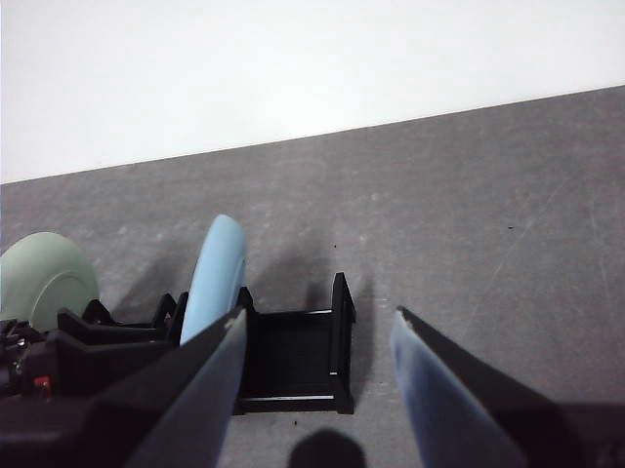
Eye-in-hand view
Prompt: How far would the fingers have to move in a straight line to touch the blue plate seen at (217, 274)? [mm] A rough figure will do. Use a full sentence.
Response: The gap between the jaw tips and the blue plate seen at (217, 274) is about 244 millimeters.

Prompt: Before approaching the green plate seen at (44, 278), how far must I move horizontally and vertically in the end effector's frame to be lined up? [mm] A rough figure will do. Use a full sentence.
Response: In the gripper's own frame, pointing the fingers straight at the green plate seen at (44, 278) calls for a shift of 275 millimeters left and 130 millimeters down.

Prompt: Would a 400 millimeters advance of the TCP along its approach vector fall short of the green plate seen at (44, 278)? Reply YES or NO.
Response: NO

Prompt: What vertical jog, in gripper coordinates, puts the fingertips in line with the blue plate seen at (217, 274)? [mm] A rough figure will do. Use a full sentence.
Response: The up/down offset of the blue plate seen at (217, 274) from the tool axis, in the gripper's own frame, is 91 millimeters down.

